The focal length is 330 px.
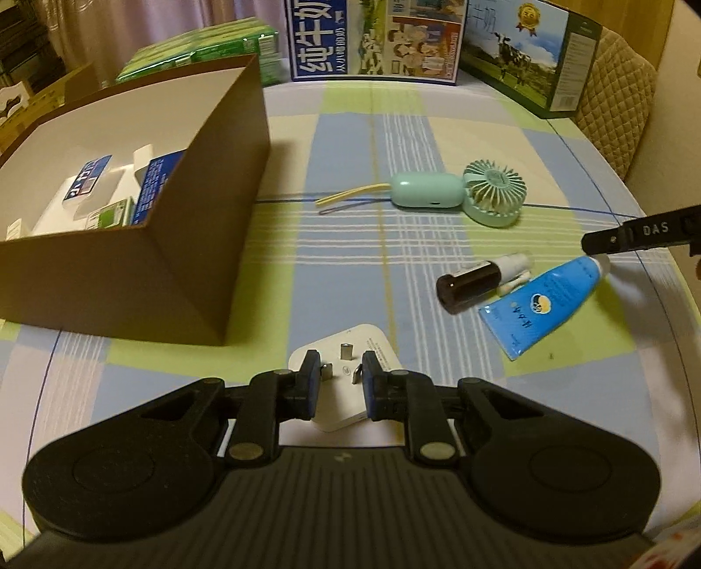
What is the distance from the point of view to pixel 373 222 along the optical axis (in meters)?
0.28

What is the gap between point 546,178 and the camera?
33.2 cm

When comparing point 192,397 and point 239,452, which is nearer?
point 239,452

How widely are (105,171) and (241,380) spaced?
31.5 centimetres

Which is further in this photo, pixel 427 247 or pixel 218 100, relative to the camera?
pixel 218 100

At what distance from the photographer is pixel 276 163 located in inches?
13.11

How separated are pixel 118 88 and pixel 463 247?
0.41 metres

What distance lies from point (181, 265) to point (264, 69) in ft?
1.45

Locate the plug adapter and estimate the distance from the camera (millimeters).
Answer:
(345, 385), 165 millimeters

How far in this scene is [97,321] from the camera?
187 millimetres

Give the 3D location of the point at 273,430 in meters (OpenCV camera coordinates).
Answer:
(-0.018, 0.034, 0.070)

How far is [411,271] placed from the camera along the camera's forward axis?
25.4cm

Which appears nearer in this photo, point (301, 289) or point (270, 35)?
point (301, 289)

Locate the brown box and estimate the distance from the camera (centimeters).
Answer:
(174,244), 14.2 centimeters

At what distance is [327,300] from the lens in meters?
0.24

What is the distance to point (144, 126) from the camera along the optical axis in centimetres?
30.0

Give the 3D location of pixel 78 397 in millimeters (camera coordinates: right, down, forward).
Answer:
(-213, 91, 179)

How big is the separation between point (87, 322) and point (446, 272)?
28.8 cm

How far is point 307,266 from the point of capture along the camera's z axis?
0.26 meters
